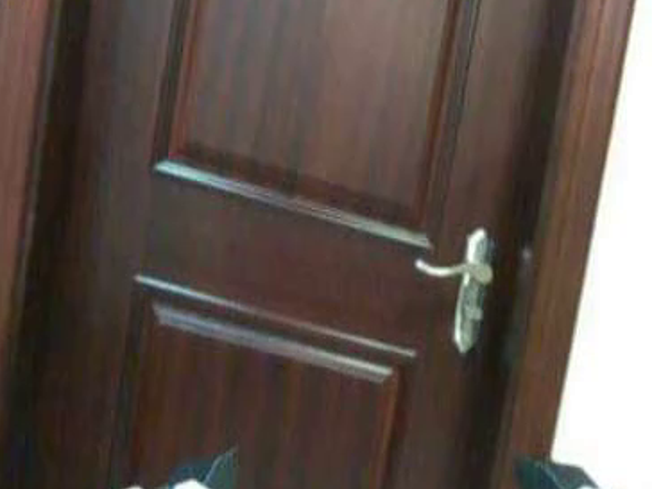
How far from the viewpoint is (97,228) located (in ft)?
2.93

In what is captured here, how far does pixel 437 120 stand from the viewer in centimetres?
89.4

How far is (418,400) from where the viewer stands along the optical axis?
2.963 ft

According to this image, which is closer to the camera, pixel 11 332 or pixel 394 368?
pixel 11 332

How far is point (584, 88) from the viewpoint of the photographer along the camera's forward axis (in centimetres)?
78.8

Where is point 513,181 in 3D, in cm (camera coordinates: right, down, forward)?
(28.9, -7.2, 89.4)

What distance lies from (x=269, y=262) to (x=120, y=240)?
0.23 m

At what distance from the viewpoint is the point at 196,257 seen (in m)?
0.90

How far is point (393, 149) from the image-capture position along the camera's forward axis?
894mm

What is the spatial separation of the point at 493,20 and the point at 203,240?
0.51 m

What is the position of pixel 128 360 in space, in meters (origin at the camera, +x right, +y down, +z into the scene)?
(-0.303, 0.135, 0.899)

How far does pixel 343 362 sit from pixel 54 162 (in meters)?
0.47

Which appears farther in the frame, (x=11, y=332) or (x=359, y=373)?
(x=359, y=373)

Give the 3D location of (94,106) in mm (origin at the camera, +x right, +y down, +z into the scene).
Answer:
(-345, -153, 886)

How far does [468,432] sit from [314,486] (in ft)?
0.82

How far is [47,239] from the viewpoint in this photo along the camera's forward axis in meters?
0.84

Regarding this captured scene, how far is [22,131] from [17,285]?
153 mm

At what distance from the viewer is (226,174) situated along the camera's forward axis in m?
0.89

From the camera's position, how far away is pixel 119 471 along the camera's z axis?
90.3cm

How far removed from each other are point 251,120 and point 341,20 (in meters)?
0.18
